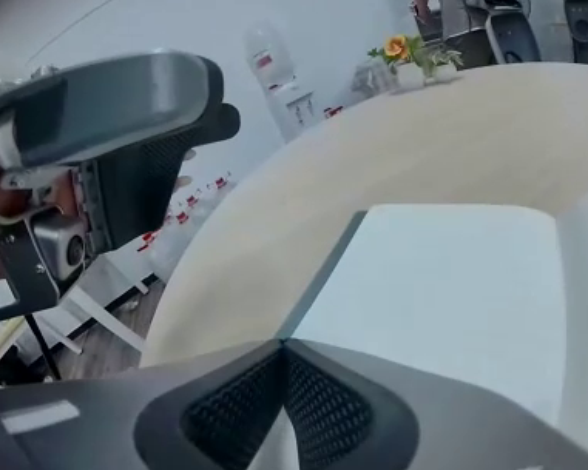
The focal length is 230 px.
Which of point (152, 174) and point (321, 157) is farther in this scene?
point (321, 157)

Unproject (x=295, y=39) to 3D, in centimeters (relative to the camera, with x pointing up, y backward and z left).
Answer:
(159.2, -154.3, -1.9)

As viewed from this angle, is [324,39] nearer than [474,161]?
No

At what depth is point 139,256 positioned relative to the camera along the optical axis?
5.852 ft

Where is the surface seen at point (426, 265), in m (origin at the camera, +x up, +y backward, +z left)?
(-0.021, -0.143, -0.088)

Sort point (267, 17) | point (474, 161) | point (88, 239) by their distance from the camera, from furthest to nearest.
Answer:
point (267, 17) → point (474, 161) → point (88, 239)

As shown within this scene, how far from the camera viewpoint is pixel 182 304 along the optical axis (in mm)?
233

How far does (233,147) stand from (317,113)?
714 mm

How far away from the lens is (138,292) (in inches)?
75.29

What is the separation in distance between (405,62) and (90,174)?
2.061 feet

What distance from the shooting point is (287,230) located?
0.25 meters

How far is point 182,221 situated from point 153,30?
144.3cm

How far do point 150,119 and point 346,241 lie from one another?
0.17 m

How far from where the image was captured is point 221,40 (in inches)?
54.38

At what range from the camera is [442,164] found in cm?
21.8

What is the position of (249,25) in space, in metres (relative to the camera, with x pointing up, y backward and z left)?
(1.613, -1.391, 0.339)

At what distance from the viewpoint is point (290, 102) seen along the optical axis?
154.4 cm

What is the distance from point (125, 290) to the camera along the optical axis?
1865 mm

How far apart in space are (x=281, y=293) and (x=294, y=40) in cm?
212.1

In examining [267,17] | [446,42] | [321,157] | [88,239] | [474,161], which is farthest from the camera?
[267,17]

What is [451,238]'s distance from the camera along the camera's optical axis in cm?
14.8

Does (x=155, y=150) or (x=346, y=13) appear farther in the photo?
(x=346, y=13)

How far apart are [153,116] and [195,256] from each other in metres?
0.27
